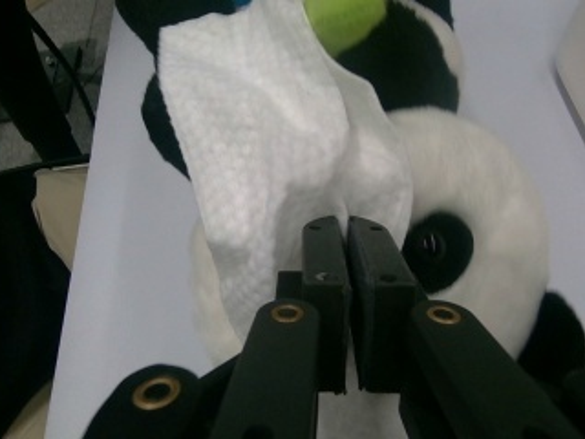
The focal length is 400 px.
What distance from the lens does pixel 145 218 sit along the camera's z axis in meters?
0.249

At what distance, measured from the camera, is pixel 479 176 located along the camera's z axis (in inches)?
4.58

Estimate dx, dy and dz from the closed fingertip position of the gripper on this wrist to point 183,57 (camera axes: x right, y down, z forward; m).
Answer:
(-0.044, -0.056, 0.009)

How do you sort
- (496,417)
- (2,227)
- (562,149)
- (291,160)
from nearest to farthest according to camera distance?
(496,417) < (291,160) < (562,149) < (2,227)

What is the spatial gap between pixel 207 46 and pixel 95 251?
16.9 centimetres

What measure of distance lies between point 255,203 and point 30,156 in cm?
131.8

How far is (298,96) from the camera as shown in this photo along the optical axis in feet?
0.334

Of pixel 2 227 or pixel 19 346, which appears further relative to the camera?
pixel 2 227

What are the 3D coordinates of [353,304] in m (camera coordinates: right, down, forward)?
(0.013, 0.018, 0.084)

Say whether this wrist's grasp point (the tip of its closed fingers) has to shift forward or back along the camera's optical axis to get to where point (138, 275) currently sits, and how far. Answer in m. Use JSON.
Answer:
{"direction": "forward", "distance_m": 0.120}

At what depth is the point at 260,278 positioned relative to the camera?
0.101m

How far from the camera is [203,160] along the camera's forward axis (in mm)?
110

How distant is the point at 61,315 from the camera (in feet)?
1.107

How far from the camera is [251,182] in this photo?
3.99 inches

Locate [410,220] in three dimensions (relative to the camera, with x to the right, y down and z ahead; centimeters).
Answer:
(3.7, 0.0, 12.4)

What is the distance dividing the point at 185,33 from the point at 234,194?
5.9 cm

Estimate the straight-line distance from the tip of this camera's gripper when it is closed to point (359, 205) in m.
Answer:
0.013

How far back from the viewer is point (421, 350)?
62 mm

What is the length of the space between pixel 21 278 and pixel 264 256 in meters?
0.319

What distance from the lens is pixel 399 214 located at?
11.3 centimetres

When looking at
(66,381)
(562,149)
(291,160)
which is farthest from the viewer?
(562,149)

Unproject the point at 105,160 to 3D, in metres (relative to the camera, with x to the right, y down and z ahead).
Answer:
(-0.128, -0.041, 0.273)

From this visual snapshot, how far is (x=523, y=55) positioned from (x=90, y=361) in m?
0.347

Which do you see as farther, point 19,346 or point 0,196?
point 0,196

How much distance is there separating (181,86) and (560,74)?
269 mm

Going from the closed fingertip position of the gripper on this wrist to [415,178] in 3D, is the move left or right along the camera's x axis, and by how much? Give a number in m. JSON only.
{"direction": "right", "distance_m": 0.025}

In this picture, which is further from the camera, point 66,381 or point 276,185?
point 66,381
